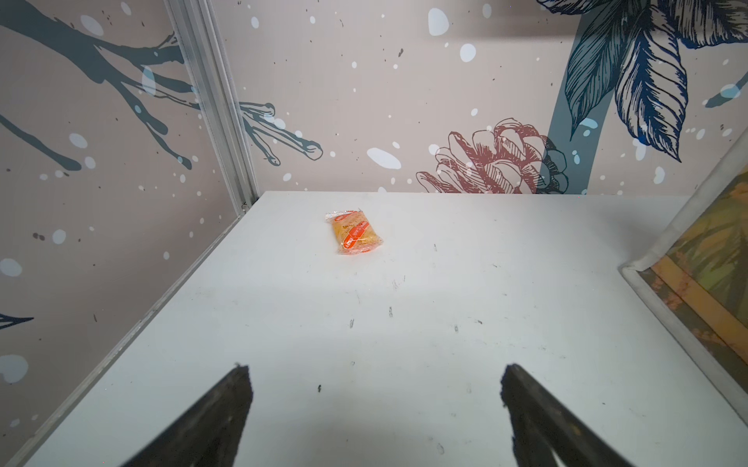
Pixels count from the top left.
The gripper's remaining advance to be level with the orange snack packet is 9.3 inches.
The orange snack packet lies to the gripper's left.
